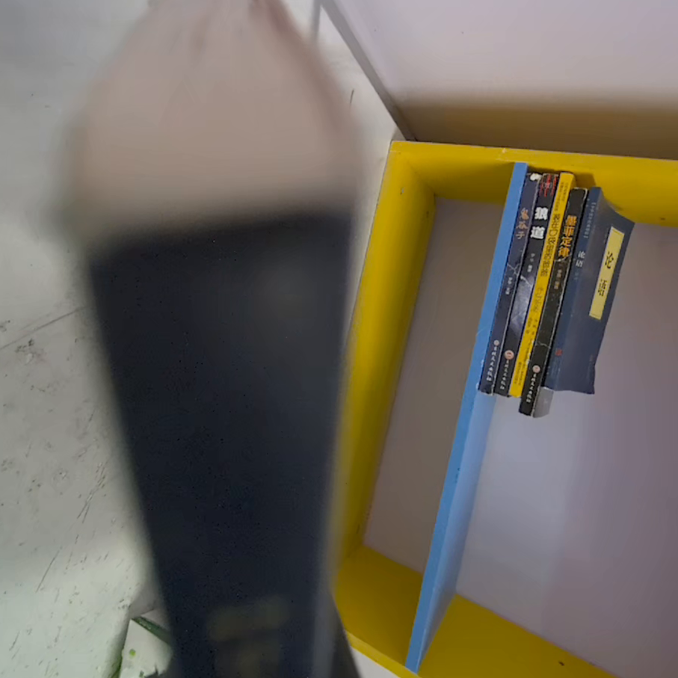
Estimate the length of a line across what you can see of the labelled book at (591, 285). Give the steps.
Real size ~ 17.8 cm
Endpoints: (567, 390), (611, 206)
Apparent size = sqrt((611 - 567)**2 + (390 - 206)**2) = 189 px
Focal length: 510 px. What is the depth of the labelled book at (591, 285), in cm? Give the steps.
Distance from the camera = focal length * real size / apparent size = 510 * 17.8 / 189 = 48.0 cm
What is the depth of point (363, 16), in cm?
46.6
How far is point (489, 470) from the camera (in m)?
0.666
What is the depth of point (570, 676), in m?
0.561
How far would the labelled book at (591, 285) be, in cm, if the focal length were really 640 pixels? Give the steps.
Distance from the camera = focal length * real size / apparent size = 640 * 17.8 / 189 = 60.3 cm
